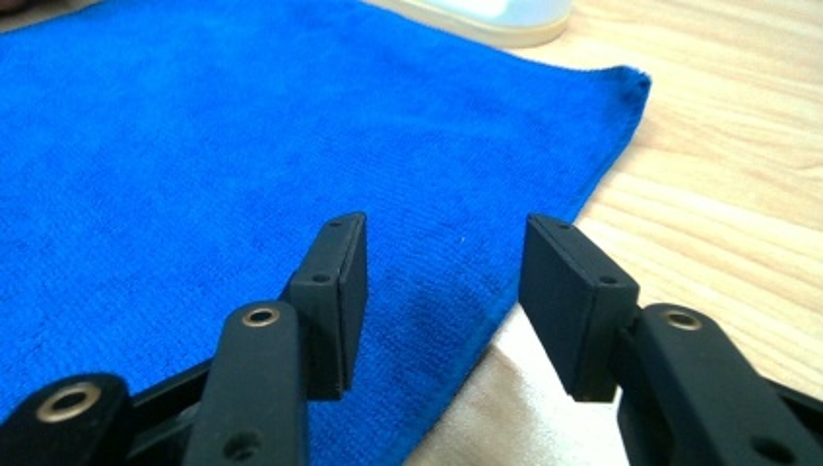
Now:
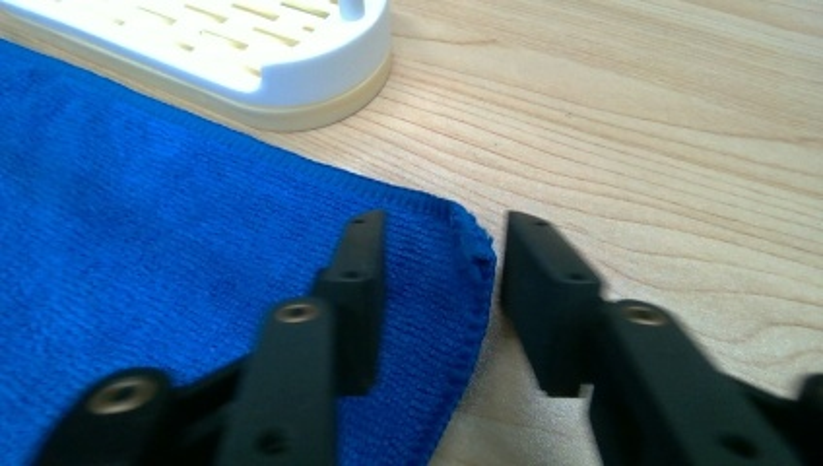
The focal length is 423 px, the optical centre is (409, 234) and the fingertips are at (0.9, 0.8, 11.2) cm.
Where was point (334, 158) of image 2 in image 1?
[536, 57]
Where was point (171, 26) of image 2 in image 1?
out of view
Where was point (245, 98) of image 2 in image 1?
[481, 17]
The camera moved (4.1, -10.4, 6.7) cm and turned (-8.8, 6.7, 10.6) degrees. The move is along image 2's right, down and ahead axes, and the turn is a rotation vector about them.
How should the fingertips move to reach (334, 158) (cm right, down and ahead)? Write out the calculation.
In image 1: (536, 57)
Lens distortion: small
Corrected for the turn = (536, 57) rotated by (8.8, -6.7, -10.6) degrees = (450, -37)
Parallax in y = -37 - 158 = -195 px
Pixels from centre = -37 - 234 = -271 px
Depth = (focal length · move down - pixels from centre · move ahead) / parallax = (423 · (-10.4) - (-271) · 6.7) / (-195) = (-4399.2 - (-1815.7)) / (-195) = -2583.5 / (-195) = 13.2 cm
Right of the camera = (x - centre x) · depth / focal length = (334 - 409) · 13.2 / 423 = -2.3 cm
Down from the camera = (y - centre y) · depth / focal length = (158 - 234) · 13.2 / 423 = -2.4 cm
Offset = (right, down, depth) - fingertips = (-2.3, -2.4, 13.2) - (0.9, 0.8, 11.2) = (-3.2, -3.2, 2.0) cm
Is that point where the fingertips would close? no
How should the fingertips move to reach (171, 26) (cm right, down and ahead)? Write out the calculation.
In image 1: out of view, so can't triangulate
Estimated depth ≈ 14.5 cm
Right of the camera ≈ -8.3 cm
Down from the camera ≈ -7.2 cm
Offset = (right, down, depth) - fingertips = (-8.3, -7.2, 14.5) - (0.9, 0.8, 11.2) = (-9.2, -8.0, 3.3) cm
Is that point where the fingertips would close? no
